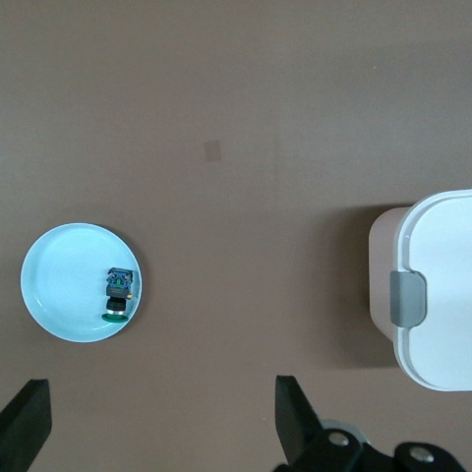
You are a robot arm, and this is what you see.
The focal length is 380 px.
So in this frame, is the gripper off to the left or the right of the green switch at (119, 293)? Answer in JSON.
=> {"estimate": "right"}
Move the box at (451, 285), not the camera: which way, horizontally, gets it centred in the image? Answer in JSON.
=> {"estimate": "left"}
